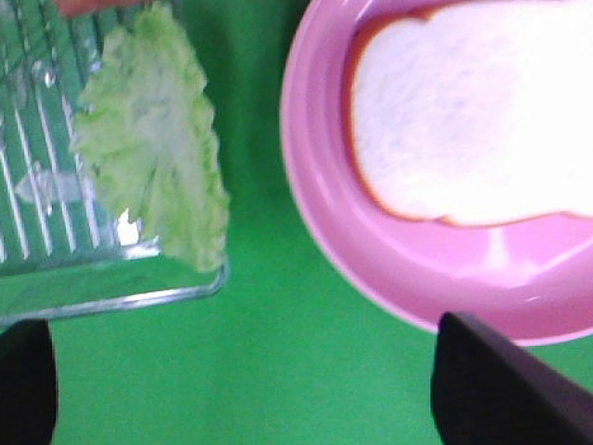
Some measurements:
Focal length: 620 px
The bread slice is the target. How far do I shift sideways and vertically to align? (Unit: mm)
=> 110 millimetres right; 10 millimetres up
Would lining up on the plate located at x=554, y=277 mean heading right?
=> yes
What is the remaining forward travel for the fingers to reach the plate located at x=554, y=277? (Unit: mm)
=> 165 millimetres
